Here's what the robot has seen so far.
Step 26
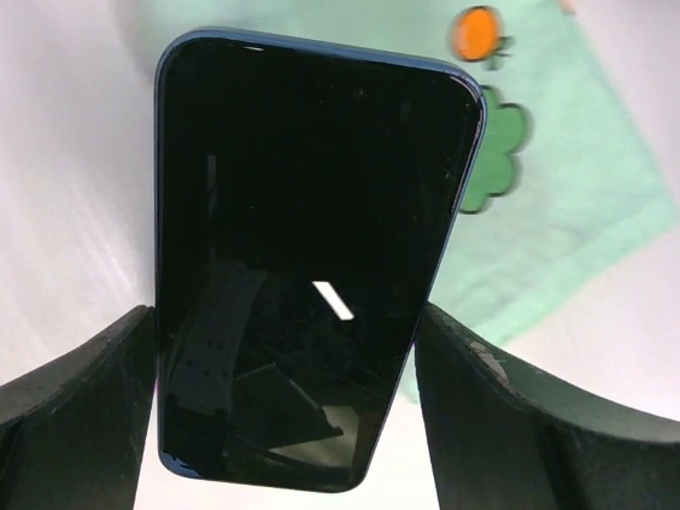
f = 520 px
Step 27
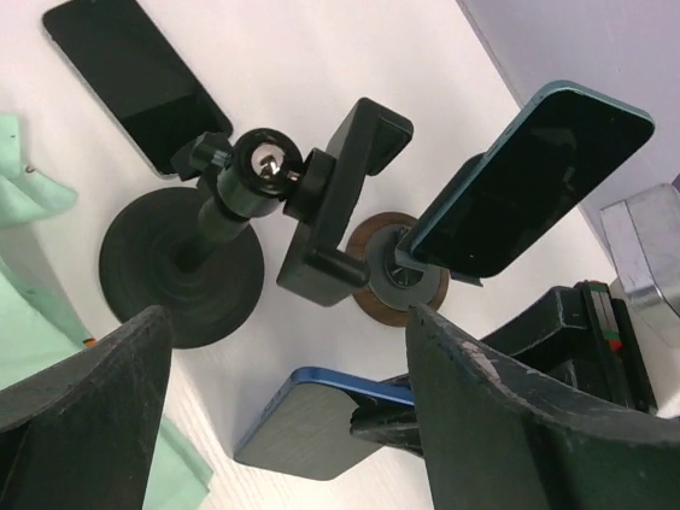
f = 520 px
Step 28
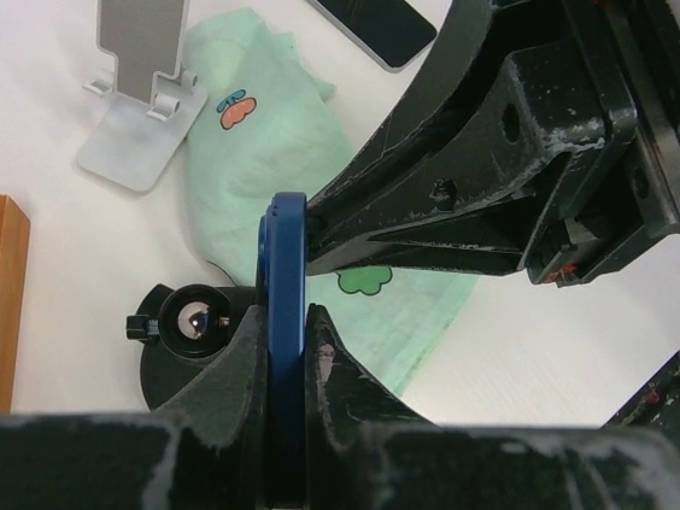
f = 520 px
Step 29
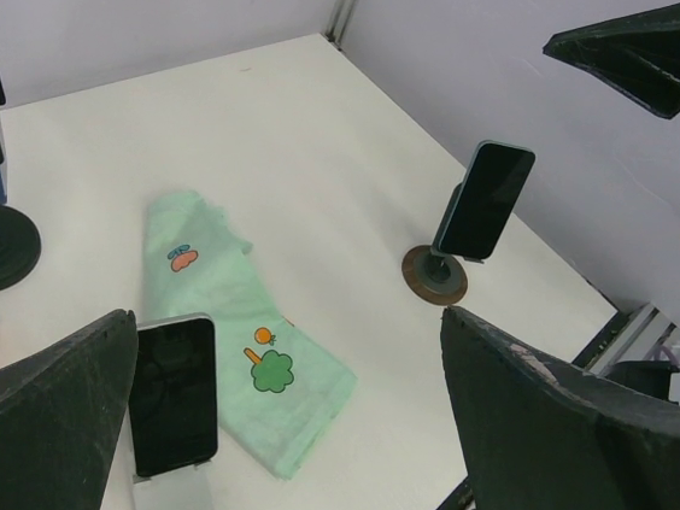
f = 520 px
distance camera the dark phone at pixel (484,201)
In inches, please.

24.6 inches

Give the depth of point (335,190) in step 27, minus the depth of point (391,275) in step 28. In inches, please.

-9.2 inches

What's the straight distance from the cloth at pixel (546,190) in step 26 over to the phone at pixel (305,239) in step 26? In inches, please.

5.3 inches

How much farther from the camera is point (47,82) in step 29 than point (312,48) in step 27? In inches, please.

9.2 inches

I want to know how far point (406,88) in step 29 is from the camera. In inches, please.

38.6 inches

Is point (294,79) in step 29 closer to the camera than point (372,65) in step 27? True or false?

false

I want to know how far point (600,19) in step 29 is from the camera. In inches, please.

28.1 inches

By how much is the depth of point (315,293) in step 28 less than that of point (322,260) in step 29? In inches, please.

10.9 inches

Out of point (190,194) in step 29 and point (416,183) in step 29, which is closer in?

point (190,194) in step 29

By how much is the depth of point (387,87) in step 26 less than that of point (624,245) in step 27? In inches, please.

2.7 inches

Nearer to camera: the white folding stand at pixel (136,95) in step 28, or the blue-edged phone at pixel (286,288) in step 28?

the blue-edged phone

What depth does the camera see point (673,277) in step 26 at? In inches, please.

9.9 inches

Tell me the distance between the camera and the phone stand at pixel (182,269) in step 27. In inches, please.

13.2 inches

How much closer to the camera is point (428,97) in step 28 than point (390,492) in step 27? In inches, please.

9.7 inches

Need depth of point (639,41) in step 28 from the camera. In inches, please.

4.1 inches

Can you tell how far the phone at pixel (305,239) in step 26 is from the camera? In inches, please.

4.9 inches

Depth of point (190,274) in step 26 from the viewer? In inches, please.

5.0 inches

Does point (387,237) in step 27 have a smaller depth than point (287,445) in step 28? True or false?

false

